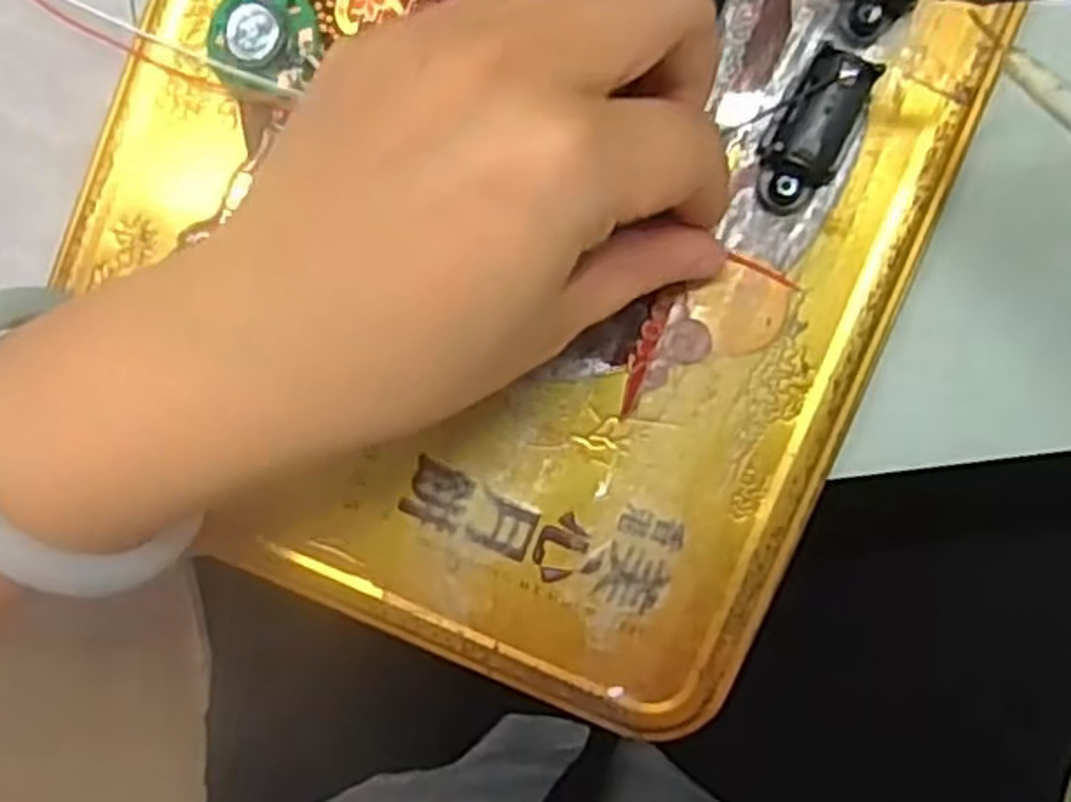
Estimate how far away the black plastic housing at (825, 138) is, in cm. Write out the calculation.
Edges: (852, 50), (771, 213)
Actual size ≈ 4.0 cm
Apparent size = sqrt((852 - 771)^2 + (213 - 50)^2) = 182 px
Focal length ≈ 1000 px
Depth = focal length * actual size / apparent size = 1000 * 4.0 / 182 = 22.0 cm
